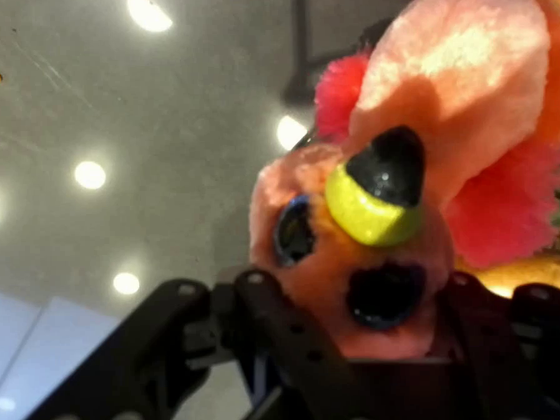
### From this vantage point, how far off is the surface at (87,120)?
about 27.3 cm

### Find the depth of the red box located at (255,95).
The camera can't see the red box from here.

